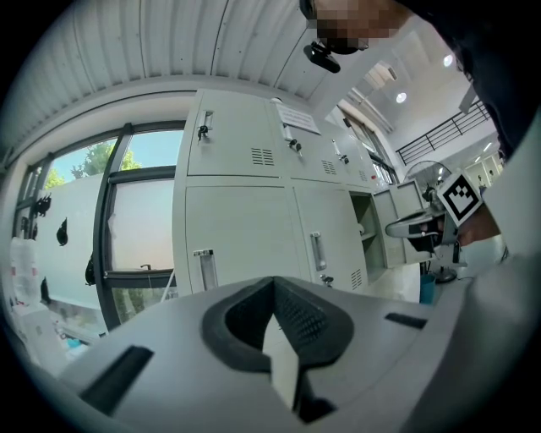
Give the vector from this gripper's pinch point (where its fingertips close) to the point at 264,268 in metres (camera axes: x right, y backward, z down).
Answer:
(-0.025, -0.175, 0.071)

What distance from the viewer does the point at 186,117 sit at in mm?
1014

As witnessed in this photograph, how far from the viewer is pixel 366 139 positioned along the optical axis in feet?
11.020

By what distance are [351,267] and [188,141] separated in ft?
2.154

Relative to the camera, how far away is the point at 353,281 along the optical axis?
0.384 m

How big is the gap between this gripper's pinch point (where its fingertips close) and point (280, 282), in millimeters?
12

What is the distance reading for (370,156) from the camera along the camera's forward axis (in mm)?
2754

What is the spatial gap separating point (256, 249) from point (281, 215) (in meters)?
0.112

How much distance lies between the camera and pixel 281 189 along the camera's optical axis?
36.1cm

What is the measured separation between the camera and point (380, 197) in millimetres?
566

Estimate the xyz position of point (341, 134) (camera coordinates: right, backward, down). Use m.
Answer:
(0.426, -0.647, -0.493)

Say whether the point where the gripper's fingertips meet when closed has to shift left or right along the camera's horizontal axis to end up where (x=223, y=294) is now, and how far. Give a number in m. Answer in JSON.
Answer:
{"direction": "left", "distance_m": 0.041}

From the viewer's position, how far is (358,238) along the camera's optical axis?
446 mm

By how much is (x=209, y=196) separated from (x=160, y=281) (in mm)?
891

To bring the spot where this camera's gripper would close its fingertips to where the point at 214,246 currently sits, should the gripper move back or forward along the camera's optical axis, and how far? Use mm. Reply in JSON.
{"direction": "forward", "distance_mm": 147}

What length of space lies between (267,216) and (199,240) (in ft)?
0.560

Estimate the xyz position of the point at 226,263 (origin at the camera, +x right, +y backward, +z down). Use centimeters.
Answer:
(-9.8, -25.7, 10.4)

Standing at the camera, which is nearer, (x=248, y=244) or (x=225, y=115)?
(x=248, y=244)

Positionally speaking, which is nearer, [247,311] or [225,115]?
[247,311]

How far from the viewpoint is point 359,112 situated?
3086 millimetres

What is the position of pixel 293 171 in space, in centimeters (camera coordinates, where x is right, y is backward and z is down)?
(7.3, -39.9, -14.4)

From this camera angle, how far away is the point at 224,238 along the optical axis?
269 millimetres

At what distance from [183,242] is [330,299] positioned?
0.278 meters

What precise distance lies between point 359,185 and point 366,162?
438 millimetres

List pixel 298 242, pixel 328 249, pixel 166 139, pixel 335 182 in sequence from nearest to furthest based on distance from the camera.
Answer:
pixel 298 242, pixel 328 249, pixel 335 182, pixel 166 139

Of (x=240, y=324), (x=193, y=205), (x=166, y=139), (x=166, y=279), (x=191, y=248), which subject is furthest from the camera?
(x=166, y=139)

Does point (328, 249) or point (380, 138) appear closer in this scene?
point (328, 249)
